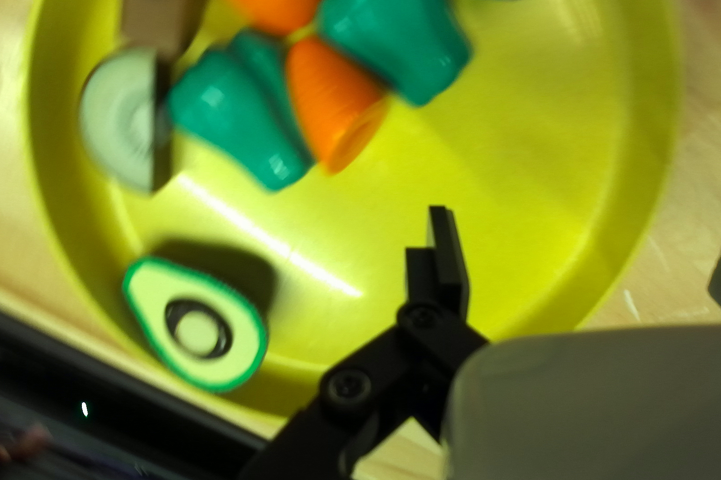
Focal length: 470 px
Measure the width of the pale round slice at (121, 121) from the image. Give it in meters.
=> About 0.026 m across.
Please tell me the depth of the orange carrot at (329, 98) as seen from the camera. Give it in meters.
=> That's 0.166 m.
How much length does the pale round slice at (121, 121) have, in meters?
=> Around 0.046 m, longest side.
